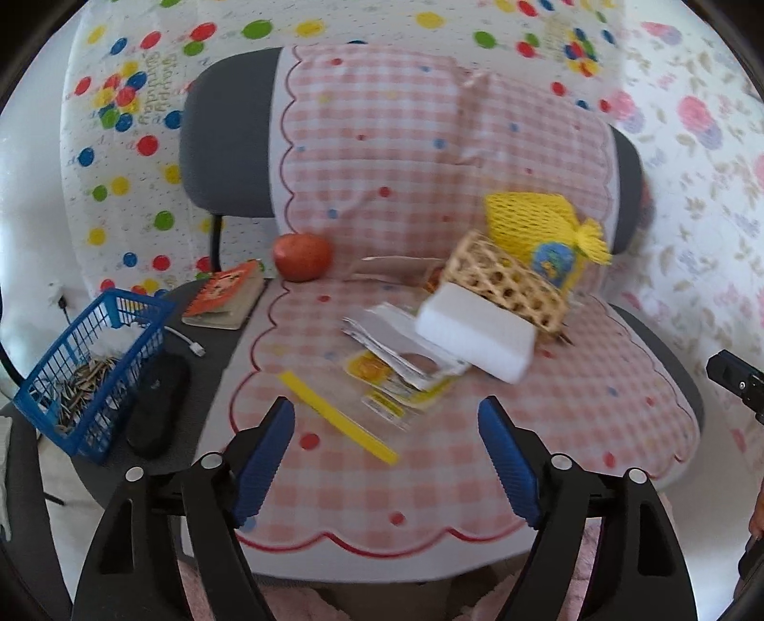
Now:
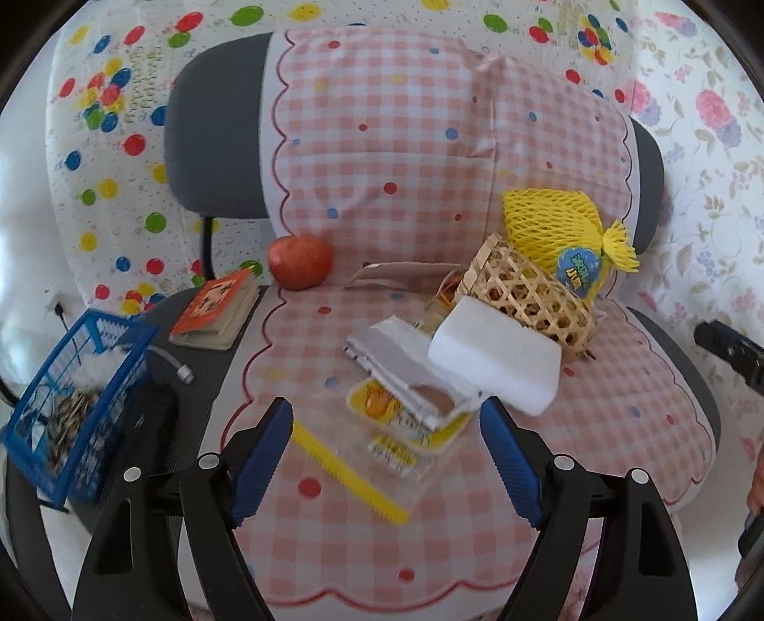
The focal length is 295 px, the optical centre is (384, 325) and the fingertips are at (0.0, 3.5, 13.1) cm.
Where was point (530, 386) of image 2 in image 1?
[505, 356]
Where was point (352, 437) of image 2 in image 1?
[348, 396]
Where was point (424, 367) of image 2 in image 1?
[412, 340]
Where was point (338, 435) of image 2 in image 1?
[336, 395]
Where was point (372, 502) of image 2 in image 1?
[365, 445]
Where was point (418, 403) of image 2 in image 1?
[407, 368]
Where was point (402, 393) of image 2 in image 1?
[392, 361]
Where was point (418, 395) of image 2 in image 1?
[407, 361]
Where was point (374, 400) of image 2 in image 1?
[368, 367]
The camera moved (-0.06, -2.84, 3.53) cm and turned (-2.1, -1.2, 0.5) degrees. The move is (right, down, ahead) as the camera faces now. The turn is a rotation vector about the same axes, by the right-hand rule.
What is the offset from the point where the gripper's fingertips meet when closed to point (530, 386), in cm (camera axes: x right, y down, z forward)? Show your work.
Match in image 1: (505, 356)
Lens distortion: too large to triangulate
Depth ≈ 18.8 cm
Right of the camera ≈ 10.4 cm
Down from the camera ≈ 4.3 cm
From the fingertips = (right, down, depth) − fingertips = (10.4, 4.3, 18.8) − (0.0, 3.5, 13.1) = (10.4, 0.8, 5.7) cm
Would the fingertips close on that exact spot? no
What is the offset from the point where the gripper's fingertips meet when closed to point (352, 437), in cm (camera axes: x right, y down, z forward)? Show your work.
Match in image 1: (348, 396)
Lens distortion: too large to triangulate
Depth ≈ 17.5 cm
Right of the camera ≈ -2.0 cm
Down from the camera ≈ 7.0 cm
From the fingertips = (right, down, depth) − fingertips = (-2.0, 7.0, 17.5) − (0.0, 3.5, 13.1) = (-2.0, 3.5, 4.4) cm
Would the fingertips close on that exact spot? no
